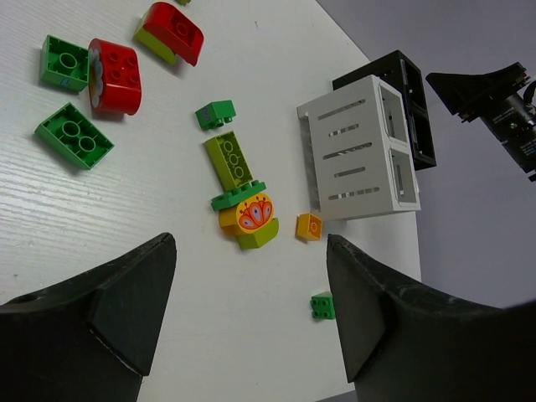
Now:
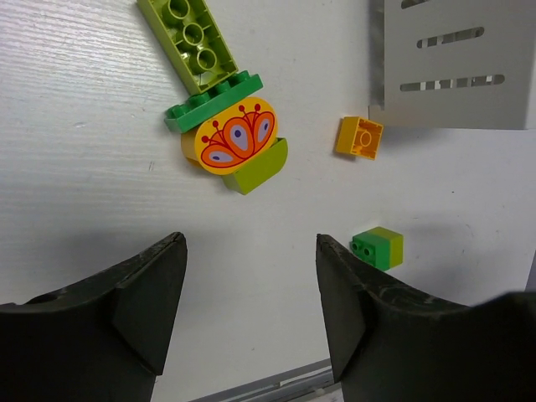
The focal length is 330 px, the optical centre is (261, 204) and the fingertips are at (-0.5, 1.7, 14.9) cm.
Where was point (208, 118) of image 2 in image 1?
[242, 200]
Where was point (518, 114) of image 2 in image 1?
[389, 204]
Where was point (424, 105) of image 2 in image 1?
[342, 206]
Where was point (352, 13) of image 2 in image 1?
[297, 161]
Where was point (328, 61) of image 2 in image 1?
[288, 183]
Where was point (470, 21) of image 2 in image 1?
[357, 164]
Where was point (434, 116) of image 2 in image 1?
[349, 211]
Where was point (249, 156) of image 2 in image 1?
[261, 224]
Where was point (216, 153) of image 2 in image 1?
[246, 220]
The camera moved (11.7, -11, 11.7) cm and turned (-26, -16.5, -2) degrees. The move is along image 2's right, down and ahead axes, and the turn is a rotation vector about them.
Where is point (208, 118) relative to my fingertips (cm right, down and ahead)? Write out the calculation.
Same point in image 1: (242, 200)
Lens distortion: small
With the camera's turn undone = (242, 200) rotated by (26, 16.5, 2) degrees = (347, 36)
Parallax in x = 347 - 208 = 139 px
Pixels from centre = 347 - 261 = 86 px
Depth = (focal length * move right - pixels from centre * move ahead) / parallax = (330 * 11.7 - 86 * 11.7) / 139 = (3861 - 1006.2) / 139 = 2854.8 / 139 = 20.5 cm
Right of the camera = (x - centre x) * depth / focal length = (208 - 261) * 20.5 / 330 = -3.3 cm
Down from the camera = (y - centre y) * depth / focal length = (118 - 204) * 20.5 / 330 = -5.3 cm
From the fingertips = (right, down, depth) - fingertips = (-3.3, -5.3, 20.5) - (-0.5, 1.7, 14.9) = (-2.8, -7.0, 5.6) cm
Between the fingers? no
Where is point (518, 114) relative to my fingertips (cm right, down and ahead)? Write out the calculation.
Same point in image 1: (389, 204)
Lens distortion: small
With the camera's turn undone = (389, 204) rotated by (26, 16.5, 2) degrees = (547, 34)
Parallax in y = 34 - 114 = -80 px
Pixels from centre = 34 - 204 = -170 px
Depth = (focal length * move down - pixels from centre * move ahead) / parallax = (330 * (-11) - (-170) * 11.7) / (-80) = (-3630 - (-1989)) / (-80) = -1641 / (-80) = 20.5 cm
Right of the camera ≈ 16.2 cm
Down from the camera ≈ -5.7 cm
From the fingertips = (right, down, depth) - fingertips = (16.2, -5.7, 20.5) - (-0.5, 1.7, 14.9) = (16.7, -7.4, 5.6) cm
Between the fingers? no
